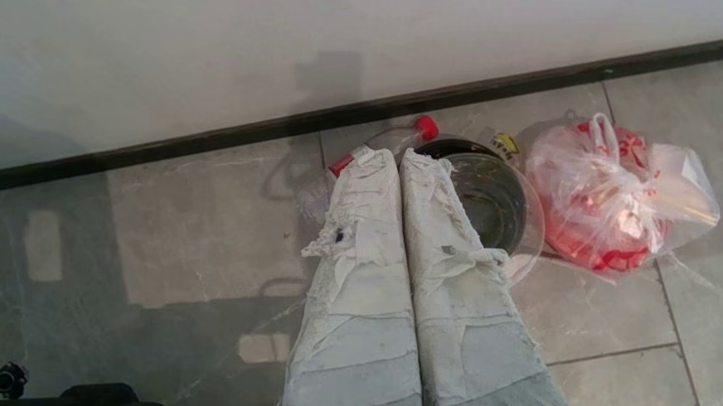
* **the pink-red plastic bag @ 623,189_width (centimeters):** 19
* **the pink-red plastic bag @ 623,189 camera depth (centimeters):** 61
